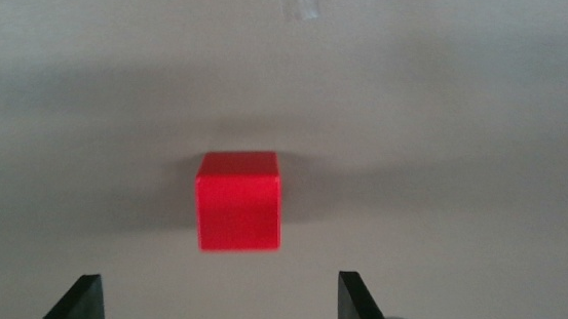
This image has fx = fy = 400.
(1) please estimate depth for the red block seen at (238, 183)
Answer in millimeters. Digits only.
Solution: 233
(2) What gripper opening do I need for the red block seen at (238, 183) (millimeters)? Digits only.
Solution: 49
